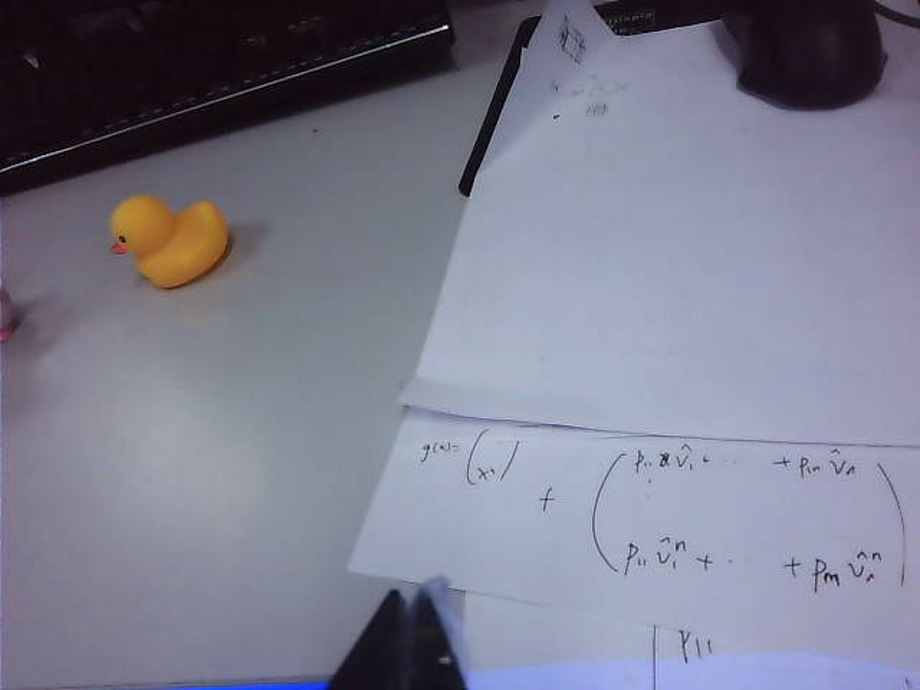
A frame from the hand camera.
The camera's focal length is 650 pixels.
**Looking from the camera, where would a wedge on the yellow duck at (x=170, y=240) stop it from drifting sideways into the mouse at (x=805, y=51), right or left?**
right

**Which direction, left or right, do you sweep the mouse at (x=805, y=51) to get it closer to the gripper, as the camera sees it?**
left

